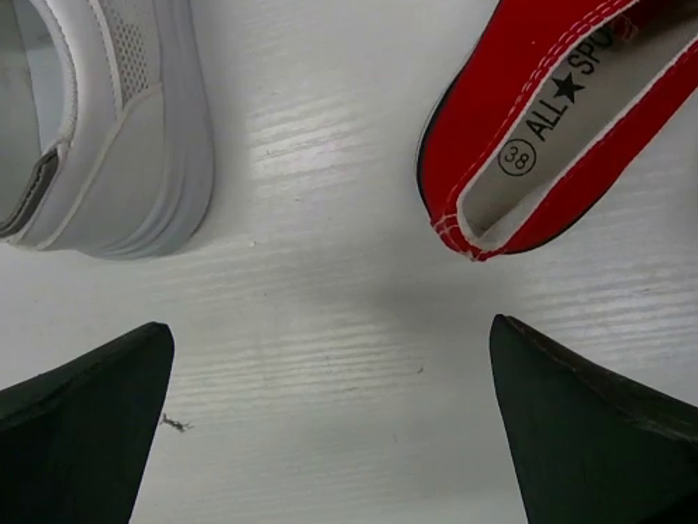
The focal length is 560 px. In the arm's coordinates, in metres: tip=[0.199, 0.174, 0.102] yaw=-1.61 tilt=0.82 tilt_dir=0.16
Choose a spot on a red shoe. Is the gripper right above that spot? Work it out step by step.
Red shoe: at (573, 120)
Where the gripper would land: (377, 294)
Offset right in the picture ≈ 0.071 m
Offset up in the picture ≈ 0.063 m
Picture right, in the arm's axes = (cos(yaw), sin(yaw)) = (cos(-1.61), sin(-1.61)) = (-0.039, -0.999)
Picture up, in the arm's axes = (-sin(yaw), cos(yaw)) = (0.999, -0.039)
Move = offset right × picture right + offset up × picture up = 0.071 × (-0.039, -0.999) + 0.063 × (0.999, -0.039) = (0.060, -0.073) m
New position = tip + move = (0.199, 0.174) + (0.060, -0.073) = (0.259, 0.101) m
Length of the move = √(0.060² + (-0.073)²) = 0.094 m
Lined up (within 0.02 m)? 0.094 ≥ 0.02, so no
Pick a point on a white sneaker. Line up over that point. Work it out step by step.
White sneaker: at (107, 109)
Where the gripper would land: (377, 294)
Offset right in the picture ≈ -0.072 m
Offset up in the picture ≈ 0.065 m
Picture right, in the arm's axes = (cos(yaw), sin(yaw)) = (cos(-1.61), sin(-1.61)) = (-0.039, -0.999)
Picture up, in the arm's axes = (-sin(yaw), cos(yaw)) = (0.999, -0.039)
Move = offset right × picture right + offset up × picture up = -0.072 × (-0.039, -0.999) + 0.065 × (0.999, -0.039) = (0.068, 0.069) m
New position = tip + move = (0.199, 0.174) + (0.068, 0.069) = (0.267, 0.243) m
Length of the move = √(0.068² + 0.069²) = 0.097 m
Lined up to begin with (within 0.02 m)? 0.097 ≥ 0.02, so no
